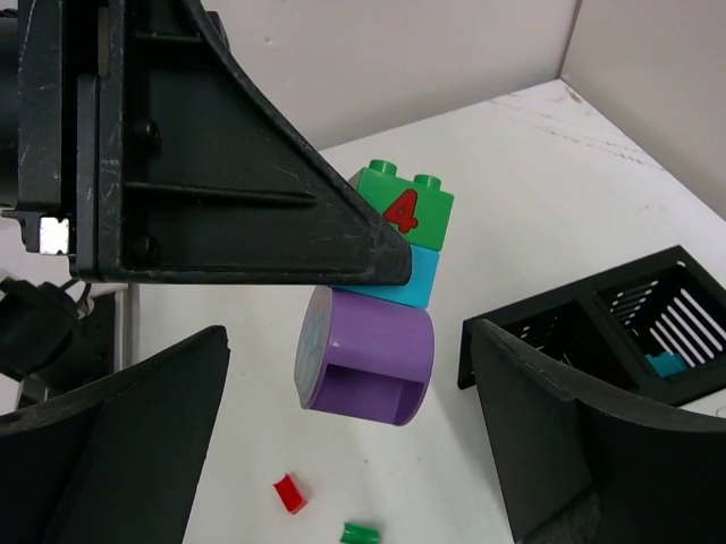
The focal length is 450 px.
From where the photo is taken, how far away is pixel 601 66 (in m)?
0.670

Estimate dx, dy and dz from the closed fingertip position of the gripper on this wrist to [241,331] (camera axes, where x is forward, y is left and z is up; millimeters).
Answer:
(371, 139, -46)

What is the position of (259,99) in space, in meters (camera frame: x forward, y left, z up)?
(0.120, 0.028, 0.047)

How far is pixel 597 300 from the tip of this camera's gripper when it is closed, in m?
0.259

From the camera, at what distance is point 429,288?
0.141m

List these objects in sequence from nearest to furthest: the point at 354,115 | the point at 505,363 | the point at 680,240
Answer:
the point at 505,363, the point at 680,240, the point at 354,115

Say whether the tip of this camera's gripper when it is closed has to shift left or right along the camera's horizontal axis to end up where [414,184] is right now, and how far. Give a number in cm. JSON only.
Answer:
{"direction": "right", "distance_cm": 2.1}

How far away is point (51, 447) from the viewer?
66mm

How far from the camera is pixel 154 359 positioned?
110 mm

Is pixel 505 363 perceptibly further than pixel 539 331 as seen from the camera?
No

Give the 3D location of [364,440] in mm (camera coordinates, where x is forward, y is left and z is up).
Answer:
(428, 0, -158)

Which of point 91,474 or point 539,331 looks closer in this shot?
point 91,474

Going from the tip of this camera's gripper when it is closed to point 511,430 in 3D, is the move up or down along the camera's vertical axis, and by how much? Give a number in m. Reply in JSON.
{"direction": "down", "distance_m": 0.019}

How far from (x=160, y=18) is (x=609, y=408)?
0.137m

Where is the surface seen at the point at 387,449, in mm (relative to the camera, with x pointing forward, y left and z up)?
(420, -21, -164)

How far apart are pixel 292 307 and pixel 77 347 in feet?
0.747

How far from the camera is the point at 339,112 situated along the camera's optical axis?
0.702 m

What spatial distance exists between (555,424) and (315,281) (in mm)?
72

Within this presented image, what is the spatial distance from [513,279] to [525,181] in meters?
0.166

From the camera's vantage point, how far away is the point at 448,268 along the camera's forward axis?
53.4 cm

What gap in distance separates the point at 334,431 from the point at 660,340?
0.312m

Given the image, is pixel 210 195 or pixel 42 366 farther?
pixel 42 366

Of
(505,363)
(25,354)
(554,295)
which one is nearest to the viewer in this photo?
(505,363)

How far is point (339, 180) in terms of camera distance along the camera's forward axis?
128 millimetres

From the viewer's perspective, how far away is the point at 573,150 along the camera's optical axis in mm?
627

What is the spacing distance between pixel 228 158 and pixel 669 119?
0.658 meters

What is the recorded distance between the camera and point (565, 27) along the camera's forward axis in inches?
27.71
